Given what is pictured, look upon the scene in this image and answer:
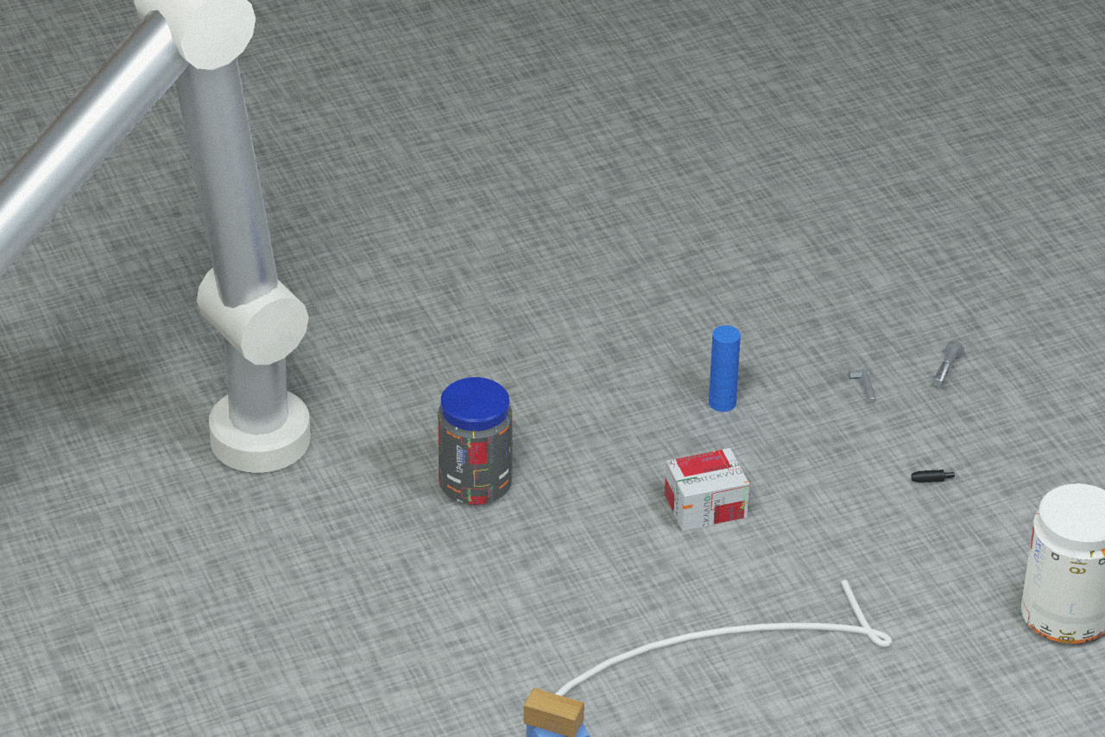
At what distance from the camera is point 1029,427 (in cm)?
324.7

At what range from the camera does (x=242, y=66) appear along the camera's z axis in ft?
12.17

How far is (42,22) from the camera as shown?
148.51 inches

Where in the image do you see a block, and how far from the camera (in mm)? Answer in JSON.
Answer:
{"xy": [553, 713], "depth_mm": 2844}

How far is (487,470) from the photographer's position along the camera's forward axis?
122.67 inches

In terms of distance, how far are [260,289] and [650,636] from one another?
0.49 metres

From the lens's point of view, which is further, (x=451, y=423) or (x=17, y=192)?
(x=451, y=423)

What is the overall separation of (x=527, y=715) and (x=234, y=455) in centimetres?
47.7

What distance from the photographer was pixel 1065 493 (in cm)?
297.5

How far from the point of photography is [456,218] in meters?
3.50

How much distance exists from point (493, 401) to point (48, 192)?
50.9cm

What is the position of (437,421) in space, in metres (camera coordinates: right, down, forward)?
(-0.115, 0.053, 3.243)

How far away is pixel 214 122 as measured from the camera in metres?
2.91

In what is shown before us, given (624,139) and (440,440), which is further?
(624,139)

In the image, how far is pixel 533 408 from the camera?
326.0 cm

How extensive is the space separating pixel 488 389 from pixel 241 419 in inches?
9.81

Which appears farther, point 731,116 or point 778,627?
point 731,116

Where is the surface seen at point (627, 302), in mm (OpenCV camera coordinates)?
(78, -69, 3391)
